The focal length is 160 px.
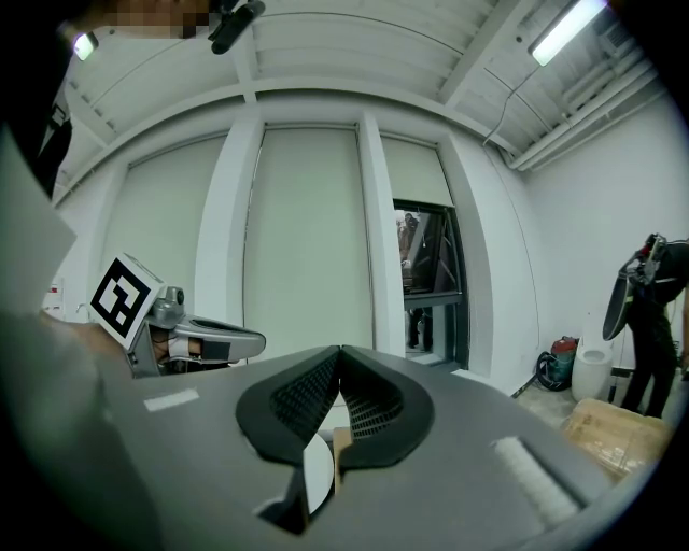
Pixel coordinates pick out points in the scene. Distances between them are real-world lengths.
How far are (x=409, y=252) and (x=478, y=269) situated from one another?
0.565m

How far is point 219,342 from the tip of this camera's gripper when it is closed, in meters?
0.130

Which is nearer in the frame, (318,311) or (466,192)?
(318,311)

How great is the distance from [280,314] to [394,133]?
1771mm

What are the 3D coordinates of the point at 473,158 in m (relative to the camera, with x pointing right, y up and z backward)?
(1.236, 1.075, -1.120)

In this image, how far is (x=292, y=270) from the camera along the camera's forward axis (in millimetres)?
943

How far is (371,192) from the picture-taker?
0.952 m

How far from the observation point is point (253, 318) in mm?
875

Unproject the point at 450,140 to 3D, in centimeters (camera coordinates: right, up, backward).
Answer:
(100.2, 122.8, -111.3)

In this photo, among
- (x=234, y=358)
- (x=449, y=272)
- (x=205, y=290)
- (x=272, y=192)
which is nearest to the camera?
(x=234, y=358)

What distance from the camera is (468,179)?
3.428ft

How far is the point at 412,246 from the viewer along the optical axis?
4.211 ft

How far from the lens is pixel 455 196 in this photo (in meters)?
1.191

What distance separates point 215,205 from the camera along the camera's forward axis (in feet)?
2.472

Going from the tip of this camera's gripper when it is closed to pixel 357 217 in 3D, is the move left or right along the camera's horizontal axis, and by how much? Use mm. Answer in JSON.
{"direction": "right", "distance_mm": 101}

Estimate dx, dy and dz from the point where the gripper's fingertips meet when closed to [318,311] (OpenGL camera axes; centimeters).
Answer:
(-14.3, -18.4, -82.2)

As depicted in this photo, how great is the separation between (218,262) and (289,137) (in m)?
1.126

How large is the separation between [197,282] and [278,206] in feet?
2.186

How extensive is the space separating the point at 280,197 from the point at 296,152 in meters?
0.428

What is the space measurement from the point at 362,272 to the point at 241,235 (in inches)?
31.02

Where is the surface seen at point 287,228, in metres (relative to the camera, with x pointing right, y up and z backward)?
(-0.349, 0.267, -0.974)

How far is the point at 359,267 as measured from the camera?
3.271 feet

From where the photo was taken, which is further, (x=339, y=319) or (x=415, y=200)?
(x=415, y=200)

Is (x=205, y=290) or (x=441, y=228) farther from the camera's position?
(x=441, y=228)

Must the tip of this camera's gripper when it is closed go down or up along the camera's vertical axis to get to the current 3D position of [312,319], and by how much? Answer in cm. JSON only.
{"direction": "down", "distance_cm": 22.8}

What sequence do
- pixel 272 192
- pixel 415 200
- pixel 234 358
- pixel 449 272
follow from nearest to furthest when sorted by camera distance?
pixel 234 358 → pixel 272 192 → pixel 415 200 → pixel 449 272

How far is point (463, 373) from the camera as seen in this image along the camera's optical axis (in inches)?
39.91
